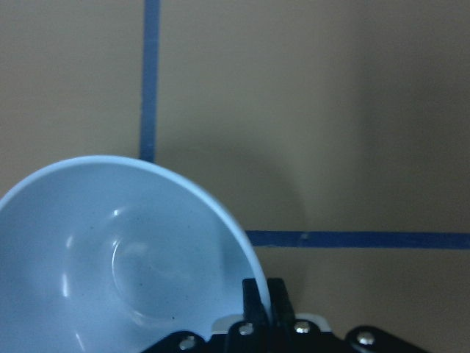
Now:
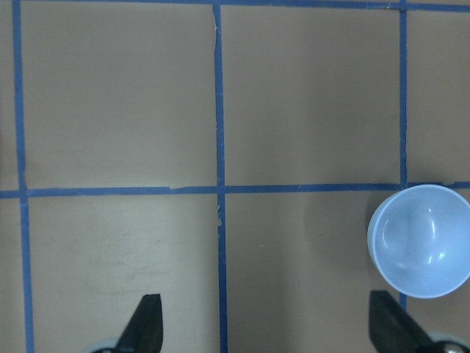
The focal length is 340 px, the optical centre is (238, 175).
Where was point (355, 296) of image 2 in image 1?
out of view
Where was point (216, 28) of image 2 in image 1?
out of view
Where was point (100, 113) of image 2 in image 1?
out of view
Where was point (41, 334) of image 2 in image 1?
out of view
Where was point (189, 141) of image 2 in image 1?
out of view
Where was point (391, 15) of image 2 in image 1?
out of view
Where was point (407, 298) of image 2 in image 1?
out of view
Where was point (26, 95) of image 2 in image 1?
out of view
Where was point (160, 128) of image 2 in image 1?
out of view
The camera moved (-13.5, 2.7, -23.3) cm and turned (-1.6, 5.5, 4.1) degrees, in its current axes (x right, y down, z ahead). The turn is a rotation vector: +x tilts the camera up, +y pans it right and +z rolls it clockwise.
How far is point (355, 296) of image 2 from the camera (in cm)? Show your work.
Match in image 1: out of view, so can't triangulate
Depth ~ 46.1 cm
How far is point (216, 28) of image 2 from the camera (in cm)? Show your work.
Match in image 1: out of view, so can't triangulate
Depth ~ 42.9 cm
